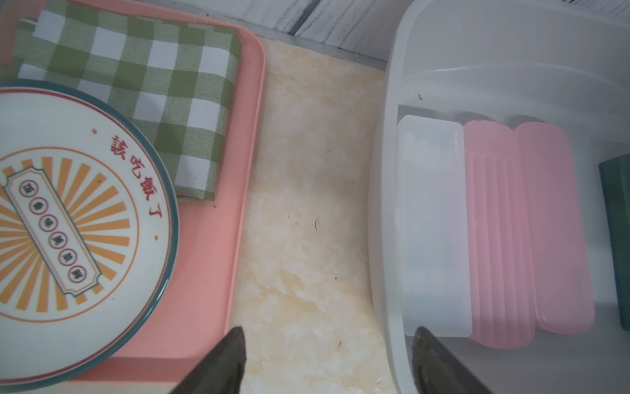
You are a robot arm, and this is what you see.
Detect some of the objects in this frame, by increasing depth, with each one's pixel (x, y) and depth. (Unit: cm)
pink tray: [192, 315]; 18.8 cm
green checkered cloth: [175, 81]; 20.2 cm
white plastic bin: [431, 226]; 20.8 cm
pink tray: [503, 303]; 21.0 cm
pink plastic case: [564, 303]; 22.6 cm

